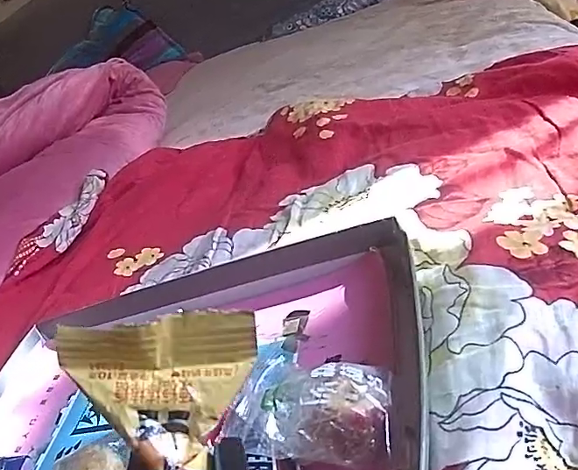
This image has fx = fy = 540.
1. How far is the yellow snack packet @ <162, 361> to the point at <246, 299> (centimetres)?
around 25.8 centimetres
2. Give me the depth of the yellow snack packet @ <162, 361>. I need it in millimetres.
around 102 millimetres
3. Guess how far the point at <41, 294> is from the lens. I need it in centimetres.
around 51.6 centimetres
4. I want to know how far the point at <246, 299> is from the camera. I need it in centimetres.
around 35.9 centimetres
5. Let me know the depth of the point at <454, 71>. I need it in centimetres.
around 71.3 centimetres
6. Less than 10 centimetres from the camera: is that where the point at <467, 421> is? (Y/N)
N
